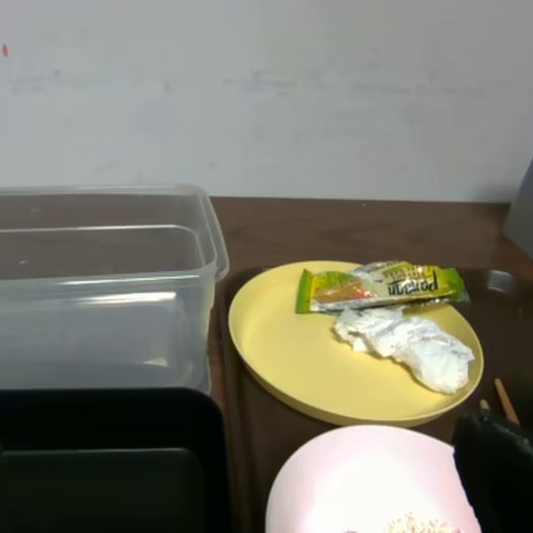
### Would the green-and-yellow wrapper mostly fit inside a crop of the image's right half?
(1) no (2) yes
(2)

### If I push the green-and-yellow wrapper from its right side, will it move away from the centre or toward the centre of the photo?
(1) away from the centre (2) toward the centre
(2)

